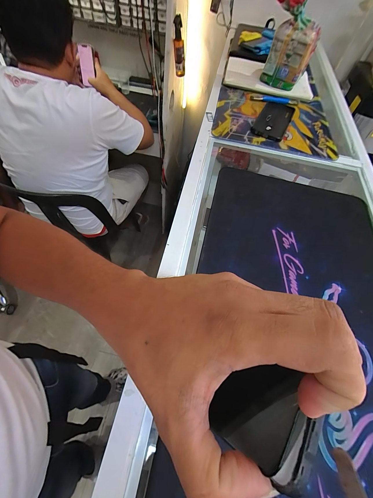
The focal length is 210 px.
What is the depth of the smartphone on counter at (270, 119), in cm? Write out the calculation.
Opposite edges: (282, 104), (265, 139)
Real size across the view: about 10.0 cm
Size in pixels = sqrt((282 - 265)^2 + (139 - 104)^2) = 39 px
Distance from the camera = focal length * real size / size in pixels = 210 * 10.0 / 39 = 53.8 cm
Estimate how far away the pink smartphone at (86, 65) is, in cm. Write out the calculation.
Opposite edges: (85, 44), (88, 87)
Real size across the view: about 18.4 cm
Size in pixels = sqrt((88 - 85)^2 + (87 - 44)^2) = 43 px
Distance from the camera = focal length * real size / size in pixels = 210 * 18.4 / 43 = 89.9 cm
